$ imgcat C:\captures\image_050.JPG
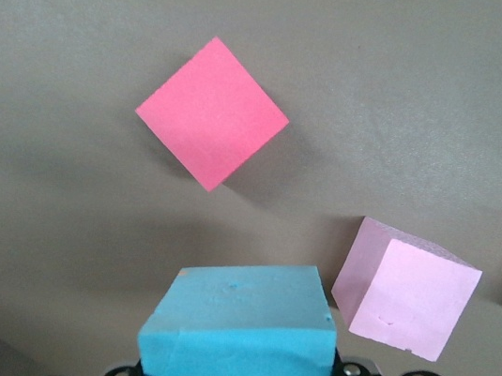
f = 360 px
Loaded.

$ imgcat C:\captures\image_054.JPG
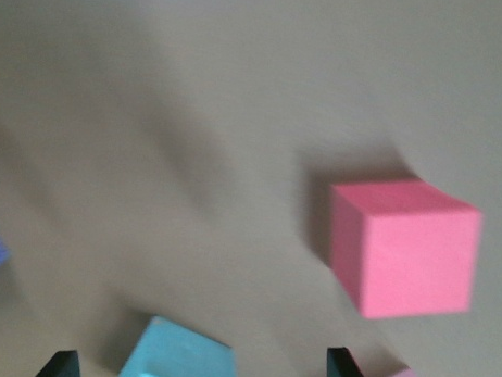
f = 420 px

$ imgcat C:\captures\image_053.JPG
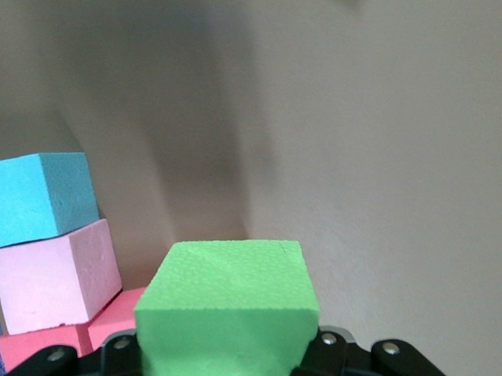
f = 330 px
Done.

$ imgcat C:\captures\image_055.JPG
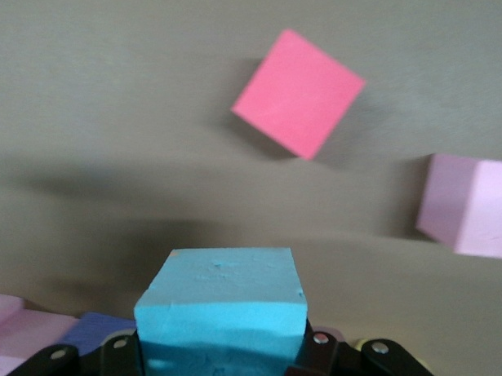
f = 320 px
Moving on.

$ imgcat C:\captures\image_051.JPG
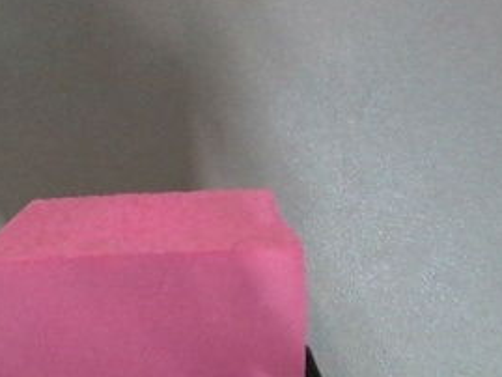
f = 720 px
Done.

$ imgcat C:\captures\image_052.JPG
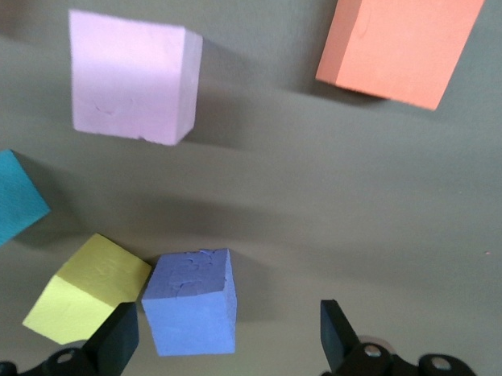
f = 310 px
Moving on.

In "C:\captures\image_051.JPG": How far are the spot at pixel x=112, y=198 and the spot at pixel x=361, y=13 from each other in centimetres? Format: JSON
{"answer_cm": 10.7}
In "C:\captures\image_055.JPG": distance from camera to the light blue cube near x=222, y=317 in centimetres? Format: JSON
{"answer_cm": 11.0}
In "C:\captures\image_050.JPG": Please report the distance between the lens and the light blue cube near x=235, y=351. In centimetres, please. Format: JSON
{"answer_cm": 11.2}
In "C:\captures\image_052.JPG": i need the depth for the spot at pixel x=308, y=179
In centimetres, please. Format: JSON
{"answer_cm": 24.9}
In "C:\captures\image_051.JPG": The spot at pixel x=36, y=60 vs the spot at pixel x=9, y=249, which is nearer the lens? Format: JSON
{"answer": "spot at pixel x=9, y=249"}
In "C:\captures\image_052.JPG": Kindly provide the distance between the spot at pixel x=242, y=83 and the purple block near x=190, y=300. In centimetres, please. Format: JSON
{"answer_cm": 16.1}
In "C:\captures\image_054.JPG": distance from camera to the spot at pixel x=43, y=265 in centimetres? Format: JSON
{"answer_cm": 26.6}
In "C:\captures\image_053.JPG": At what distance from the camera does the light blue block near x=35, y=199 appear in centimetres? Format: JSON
{"answer_cm": 22.9}
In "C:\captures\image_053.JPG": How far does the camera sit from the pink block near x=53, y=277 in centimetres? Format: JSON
{"answer_cm": 23.6}
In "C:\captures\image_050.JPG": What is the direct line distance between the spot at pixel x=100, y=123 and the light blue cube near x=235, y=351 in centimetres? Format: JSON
{"answer_cm": 20.1}
